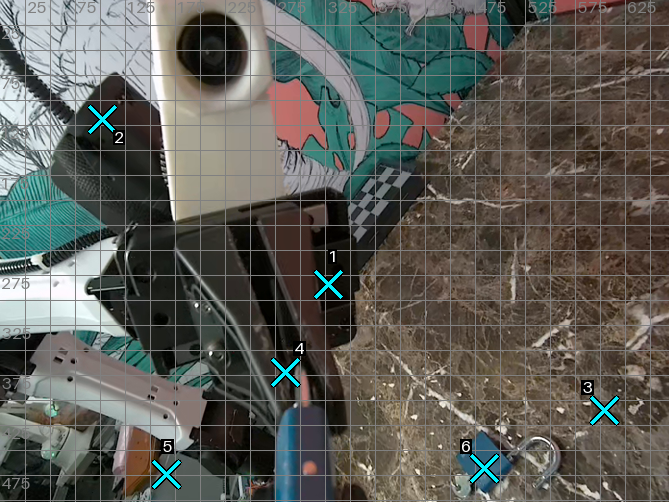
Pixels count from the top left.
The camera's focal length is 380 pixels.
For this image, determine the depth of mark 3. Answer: 312 mm
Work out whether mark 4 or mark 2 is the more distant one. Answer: mark 2
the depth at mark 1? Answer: 183 mm
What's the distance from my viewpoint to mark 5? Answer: 738 mm
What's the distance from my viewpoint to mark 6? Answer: 331 mm
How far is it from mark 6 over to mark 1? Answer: 258 mm
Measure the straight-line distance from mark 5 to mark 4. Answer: 825 mm
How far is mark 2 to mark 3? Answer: 394 mm
